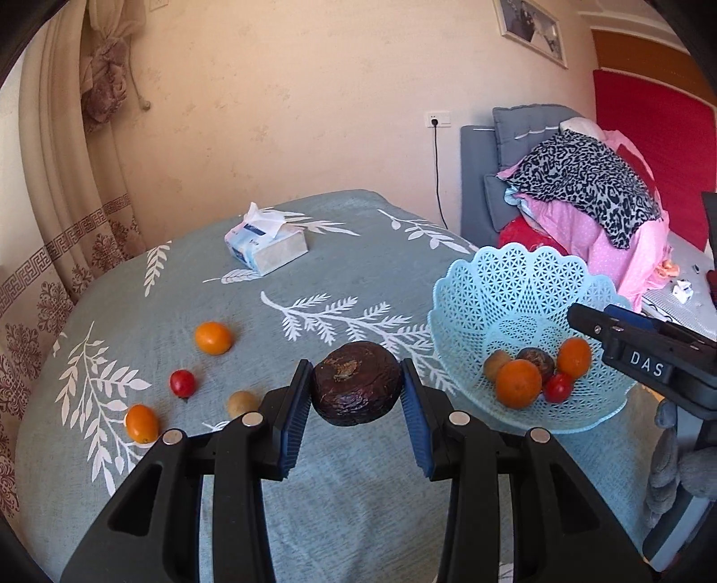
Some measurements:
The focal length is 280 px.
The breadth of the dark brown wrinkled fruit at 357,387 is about 4 cm.
